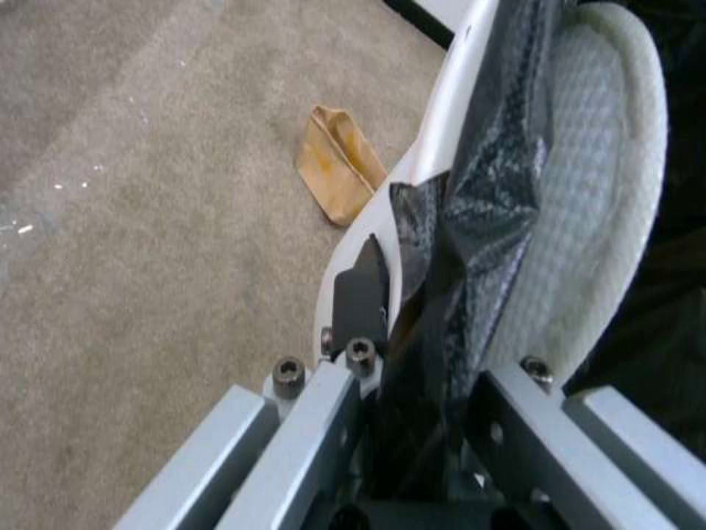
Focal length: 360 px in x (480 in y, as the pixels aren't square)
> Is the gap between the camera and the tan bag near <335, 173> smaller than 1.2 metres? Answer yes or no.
yes
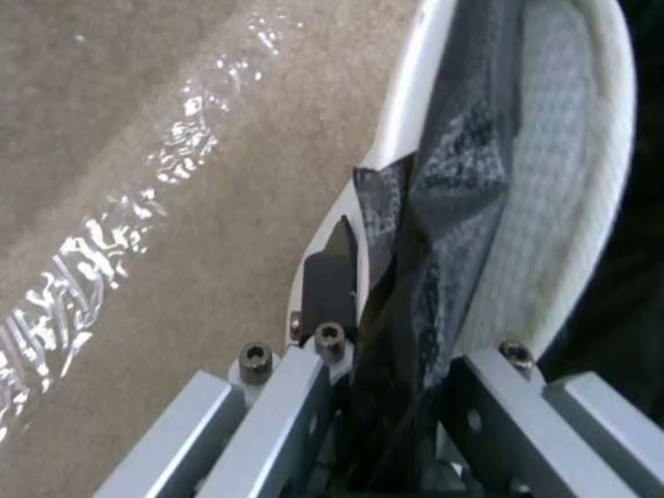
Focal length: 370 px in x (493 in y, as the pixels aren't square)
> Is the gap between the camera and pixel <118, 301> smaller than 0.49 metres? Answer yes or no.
yes
